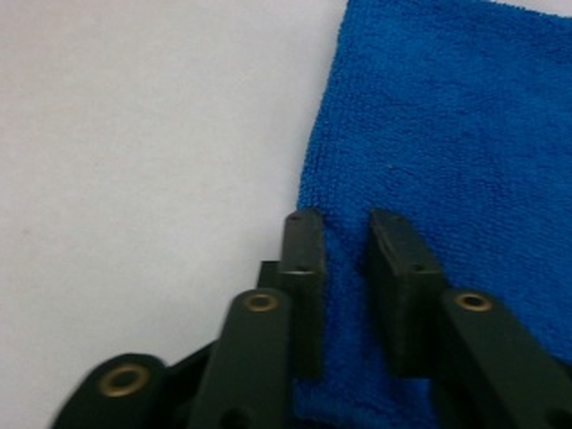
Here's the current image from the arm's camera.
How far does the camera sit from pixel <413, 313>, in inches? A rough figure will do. 3 inches or so.
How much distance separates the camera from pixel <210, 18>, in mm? Close to 153 millimeters.
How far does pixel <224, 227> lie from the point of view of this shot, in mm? Approximately 117 millimeters.
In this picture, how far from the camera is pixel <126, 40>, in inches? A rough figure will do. 6 inches.
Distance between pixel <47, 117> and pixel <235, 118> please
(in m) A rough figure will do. Estimated: 0.06 meters.
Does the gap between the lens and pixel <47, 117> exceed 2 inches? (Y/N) Y
